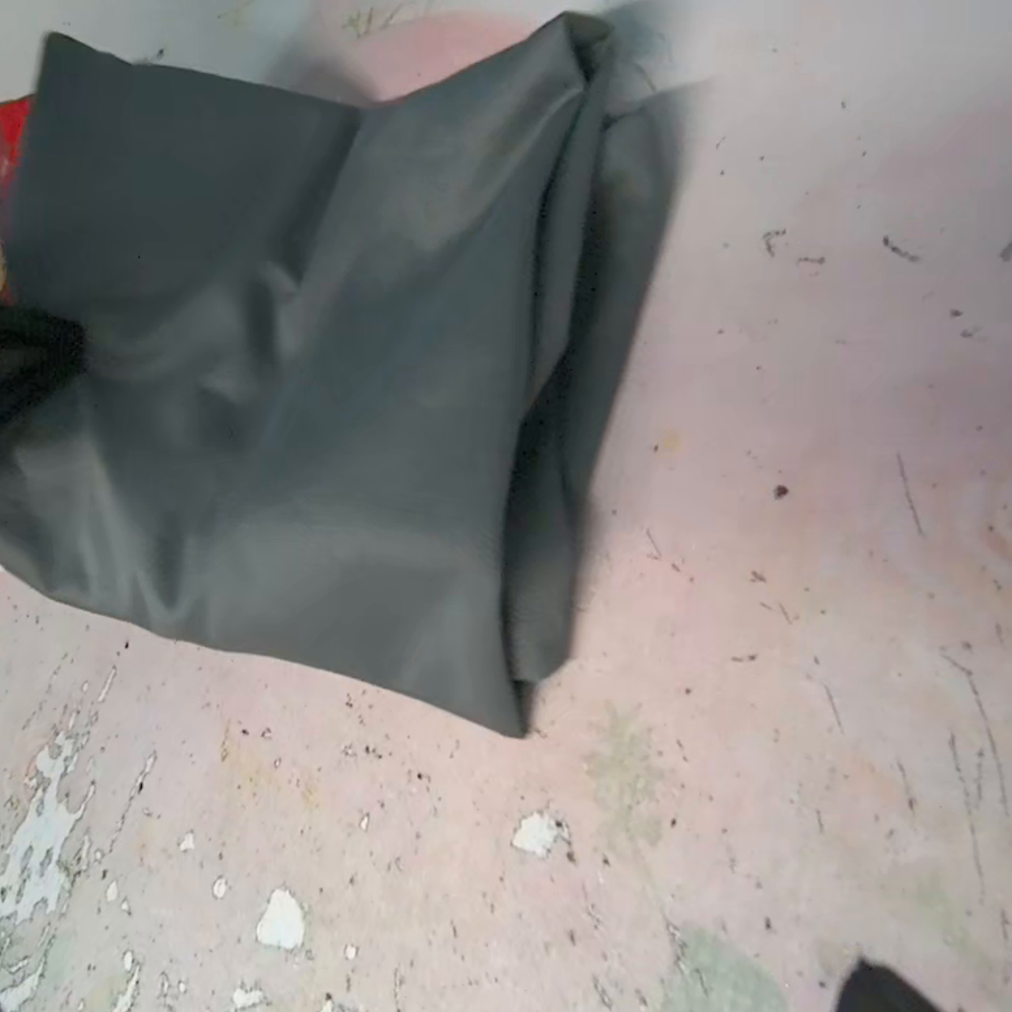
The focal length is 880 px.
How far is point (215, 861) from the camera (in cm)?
31.1
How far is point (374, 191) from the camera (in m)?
0.299
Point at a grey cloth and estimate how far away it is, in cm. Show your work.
Position in the image: (351, 292)
Endpoints: (6, 249), (614, 391)
Size in pixels = √((614 - 6)² + (391 - 249)²) = 624 px
Physical size ≈ 19.8 cm
Depth = focal length · physical size / size in pixels = 880 · 19.8 / 624 = 27.9 cm
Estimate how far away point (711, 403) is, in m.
0.230
